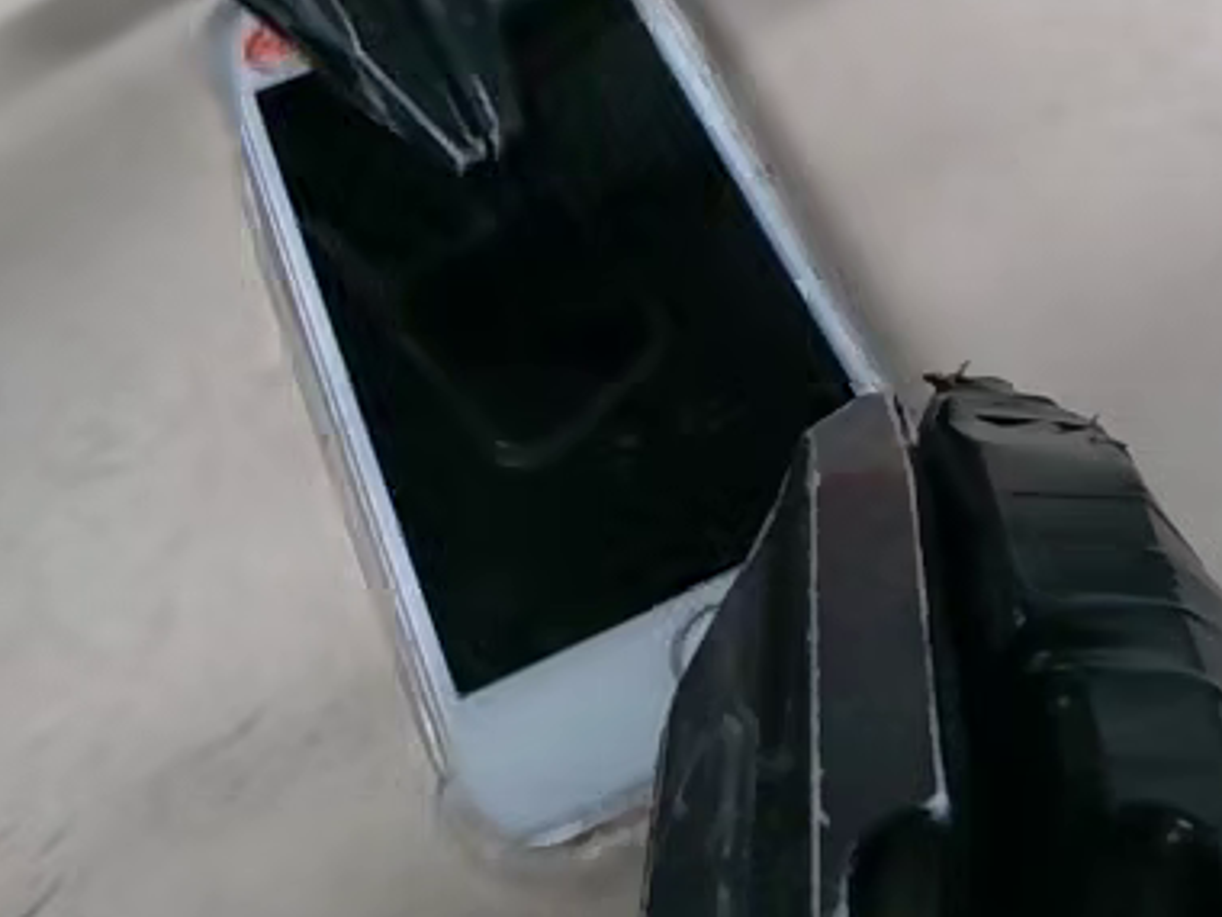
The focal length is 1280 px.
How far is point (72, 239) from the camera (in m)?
0.163
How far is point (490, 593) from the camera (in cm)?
13.8
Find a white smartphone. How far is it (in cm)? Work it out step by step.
Pixel: (567, 355)
Endpoints: (321, 444), (822, 277)
Apparent span = sqrt((822 - 321)^2 + (444 - 277)^2) = 528 px
Real span ≈ 6.2 cm
Distance from the camera = focal length * real span / apparent span = 1280 * 6.2 / 528 = 15.0 cm
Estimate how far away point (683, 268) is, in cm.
15.3
